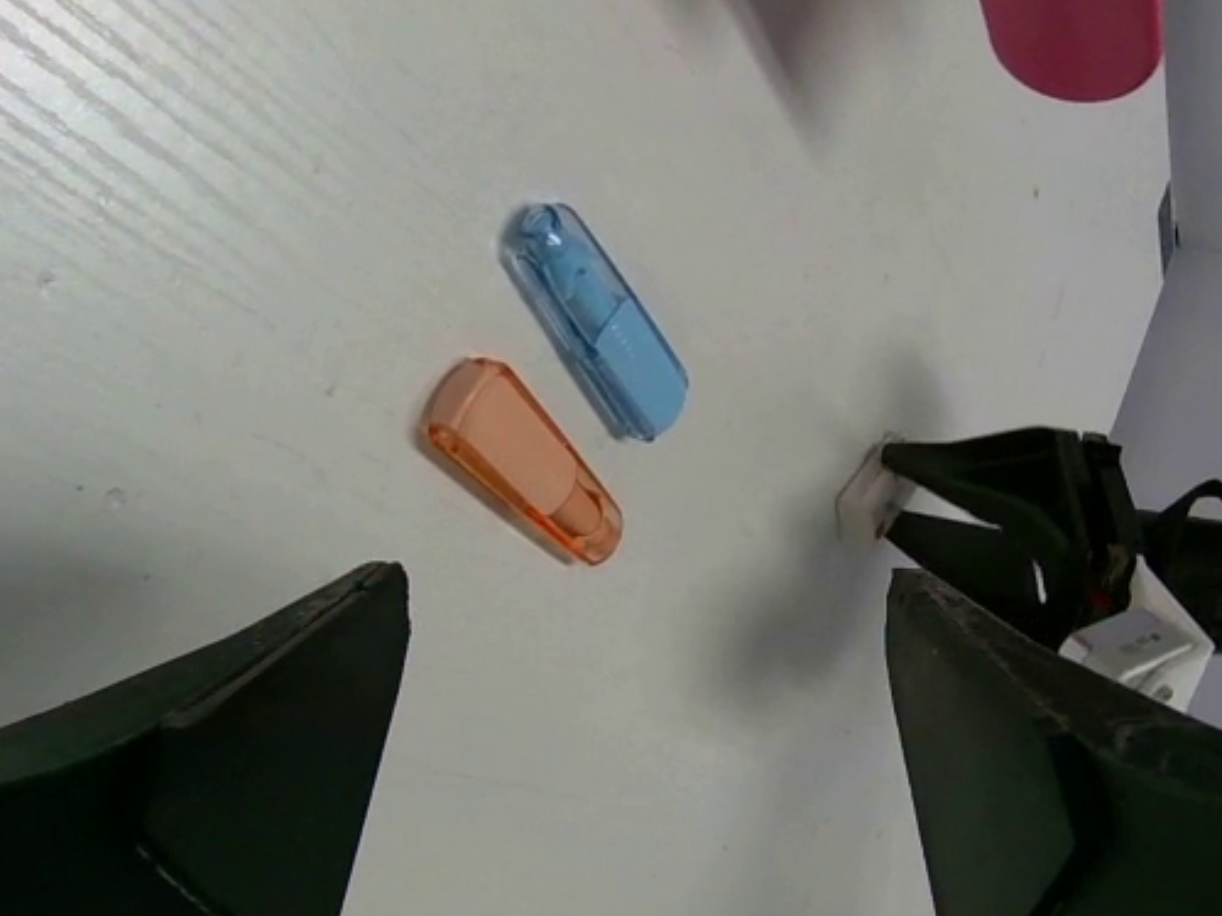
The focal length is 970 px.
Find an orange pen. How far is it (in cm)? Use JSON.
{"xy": [491, 427], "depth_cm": 24.3}
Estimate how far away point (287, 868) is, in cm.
10.6
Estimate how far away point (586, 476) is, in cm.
28.1
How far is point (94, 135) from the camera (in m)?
0.168
